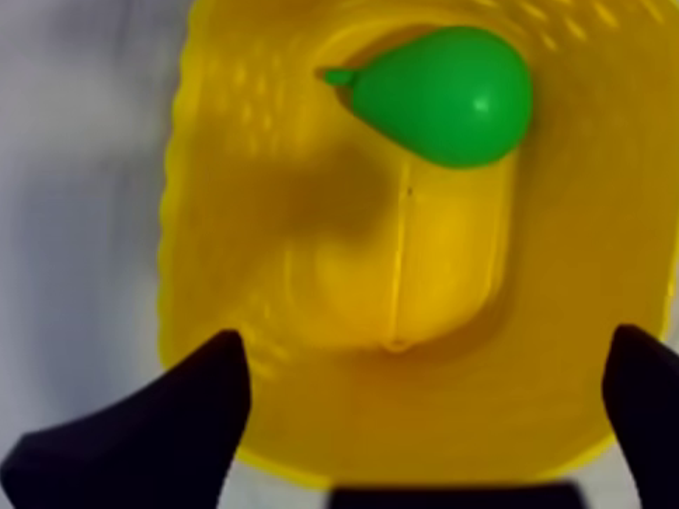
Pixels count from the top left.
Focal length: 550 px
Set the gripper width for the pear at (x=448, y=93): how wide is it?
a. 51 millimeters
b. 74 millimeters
b
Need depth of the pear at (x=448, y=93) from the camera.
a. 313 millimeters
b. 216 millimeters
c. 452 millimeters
b
